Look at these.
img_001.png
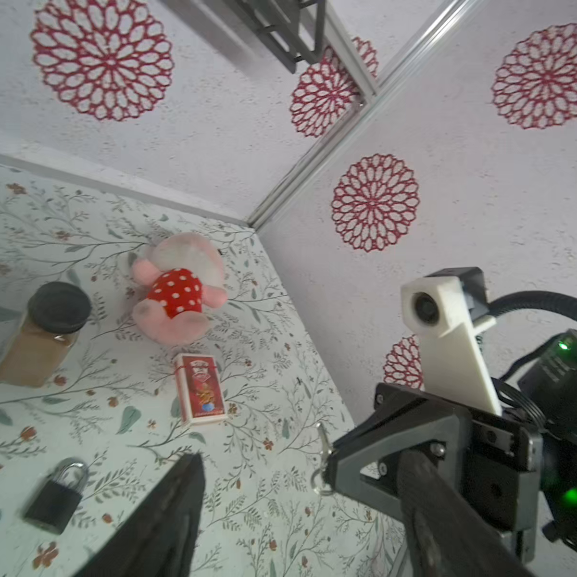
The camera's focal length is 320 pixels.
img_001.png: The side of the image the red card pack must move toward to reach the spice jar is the left.
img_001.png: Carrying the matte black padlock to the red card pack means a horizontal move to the right in the frame.
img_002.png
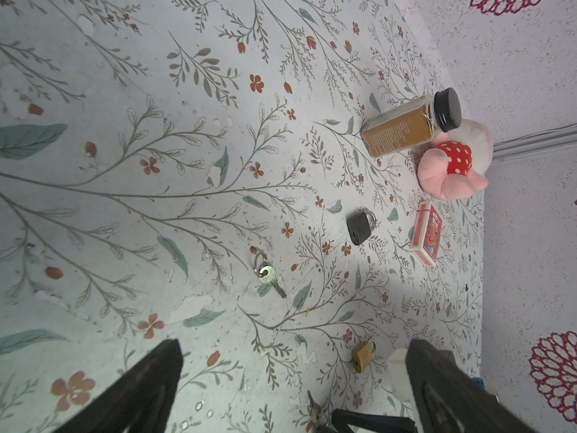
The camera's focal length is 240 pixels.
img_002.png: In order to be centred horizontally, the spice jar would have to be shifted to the left.
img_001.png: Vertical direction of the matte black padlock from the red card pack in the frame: down
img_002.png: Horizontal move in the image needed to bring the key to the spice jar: right.
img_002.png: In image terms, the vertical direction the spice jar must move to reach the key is down.
